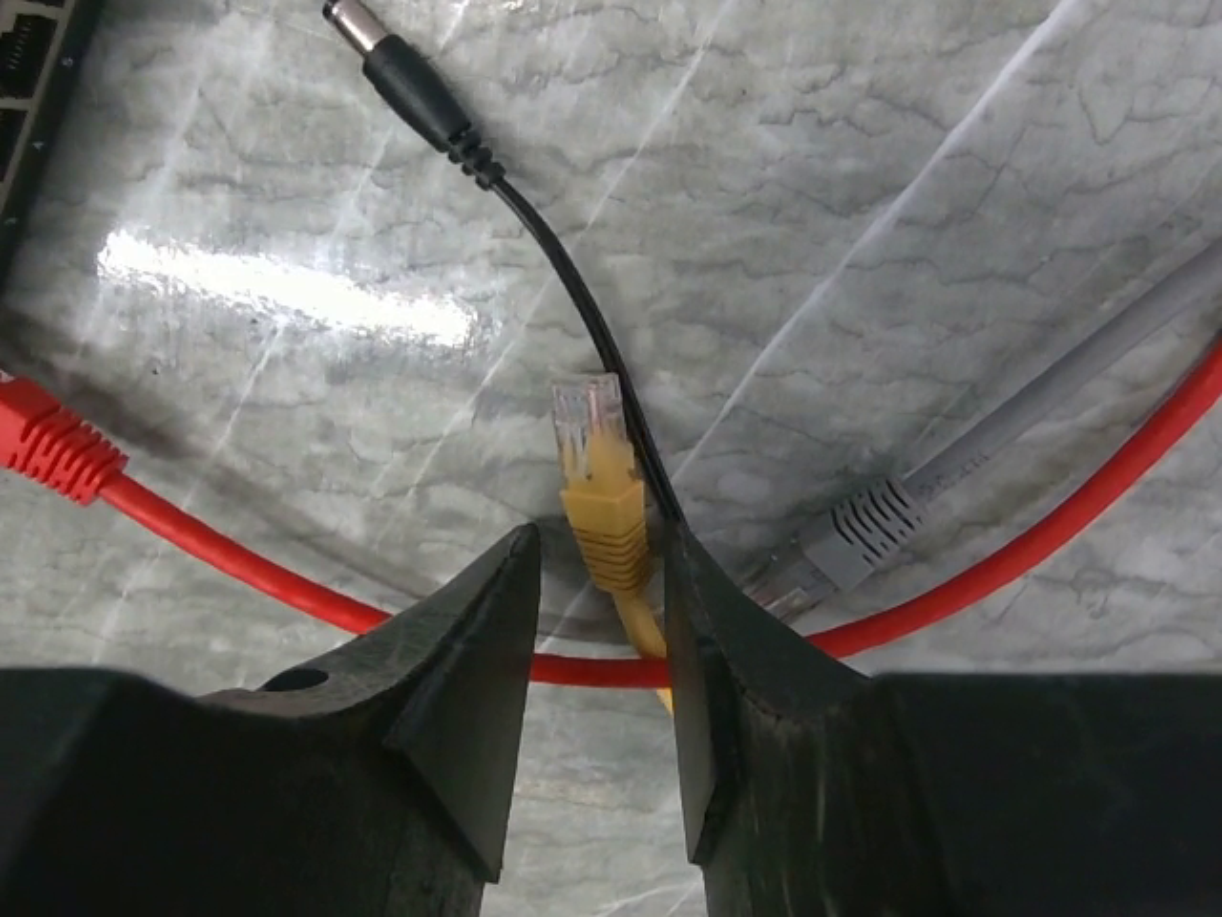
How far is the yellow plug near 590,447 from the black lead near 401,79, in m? About 0.066 m apart.
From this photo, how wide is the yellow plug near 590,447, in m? Maybe 0.014 m.
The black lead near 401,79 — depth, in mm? It's roughly 114 mm from the lens.
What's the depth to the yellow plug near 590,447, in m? The depth is 0.133 m.
